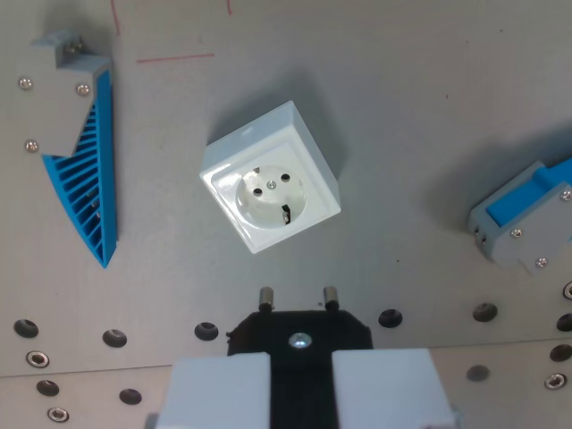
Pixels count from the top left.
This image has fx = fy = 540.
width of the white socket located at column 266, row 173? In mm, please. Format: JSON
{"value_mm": 67}
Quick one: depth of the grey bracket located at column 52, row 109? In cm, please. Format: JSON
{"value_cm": 29.2}
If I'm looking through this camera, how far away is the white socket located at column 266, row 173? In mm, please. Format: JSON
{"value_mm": 315}
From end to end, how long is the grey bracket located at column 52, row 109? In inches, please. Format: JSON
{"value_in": 2.6}
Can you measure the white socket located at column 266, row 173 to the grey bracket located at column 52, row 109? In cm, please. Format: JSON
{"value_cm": 12.0}
